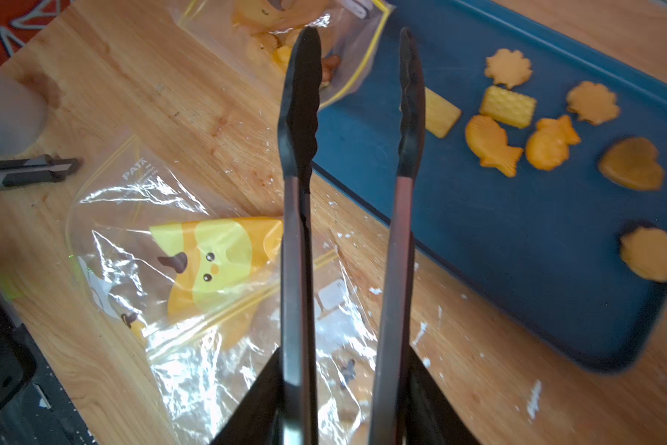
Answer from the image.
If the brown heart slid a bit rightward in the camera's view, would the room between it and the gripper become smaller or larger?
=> larger
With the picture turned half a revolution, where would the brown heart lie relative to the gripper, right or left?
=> left
